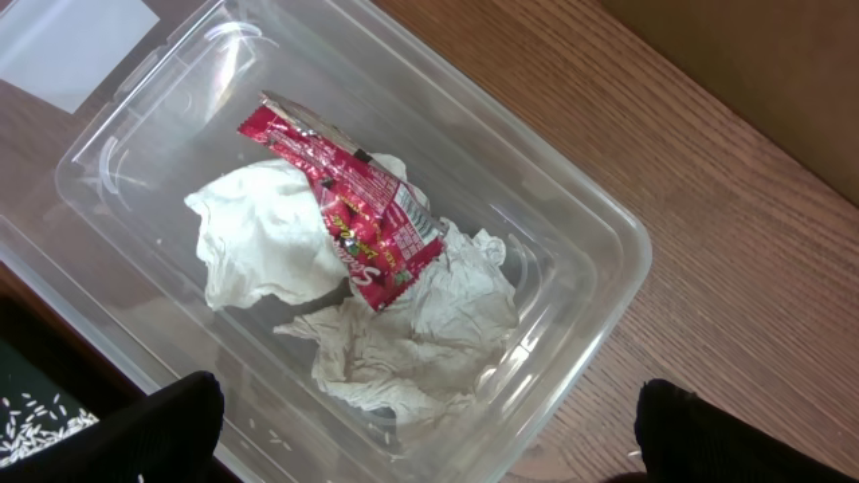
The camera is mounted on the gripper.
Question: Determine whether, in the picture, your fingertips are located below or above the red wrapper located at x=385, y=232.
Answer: below

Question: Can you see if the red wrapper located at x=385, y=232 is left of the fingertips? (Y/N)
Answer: Y

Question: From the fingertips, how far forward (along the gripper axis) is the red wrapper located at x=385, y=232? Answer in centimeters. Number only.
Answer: 15.4

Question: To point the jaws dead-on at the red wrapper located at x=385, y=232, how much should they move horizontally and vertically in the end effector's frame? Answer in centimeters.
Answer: 2.5 left; 3.2 down

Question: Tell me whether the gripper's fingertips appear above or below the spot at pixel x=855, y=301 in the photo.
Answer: below

